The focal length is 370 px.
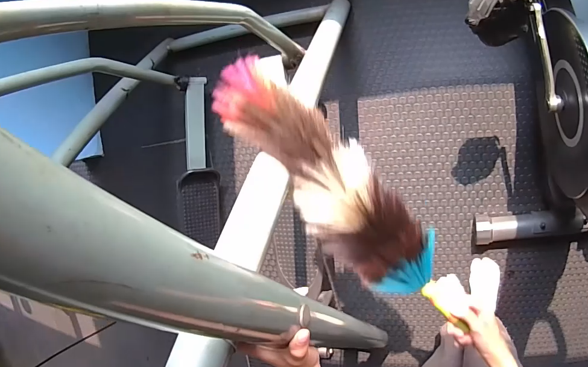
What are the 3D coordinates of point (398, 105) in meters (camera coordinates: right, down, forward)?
(0.265, -0.199, 0.910)

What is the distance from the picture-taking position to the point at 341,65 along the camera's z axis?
3.102 ft

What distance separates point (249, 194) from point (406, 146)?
630 mm

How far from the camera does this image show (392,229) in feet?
1.317

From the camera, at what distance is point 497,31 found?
1.695 feet

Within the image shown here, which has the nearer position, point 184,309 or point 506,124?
point 184,309

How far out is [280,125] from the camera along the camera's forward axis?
0.408m

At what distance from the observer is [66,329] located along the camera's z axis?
5.539 ft

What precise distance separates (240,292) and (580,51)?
571 mm

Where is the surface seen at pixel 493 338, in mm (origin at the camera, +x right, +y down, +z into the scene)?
(256, 197, 396)

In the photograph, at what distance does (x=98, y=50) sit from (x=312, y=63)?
3.690ft

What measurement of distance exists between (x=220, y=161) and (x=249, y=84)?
2.540 ft

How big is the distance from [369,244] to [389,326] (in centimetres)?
76.9

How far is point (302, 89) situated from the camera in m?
0.562

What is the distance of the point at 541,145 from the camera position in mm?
737

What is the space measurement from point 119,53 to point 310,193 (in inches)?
48.90

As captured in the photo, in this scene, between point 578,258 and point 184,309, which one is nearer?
point 184,309

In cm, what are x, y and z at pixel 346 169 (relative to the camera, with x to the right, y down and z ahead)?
(6.0, -1.5, 42.0)

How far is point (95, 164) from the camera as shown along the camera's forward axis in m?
1.337

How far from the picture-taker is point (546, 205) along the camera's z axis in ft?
2.529
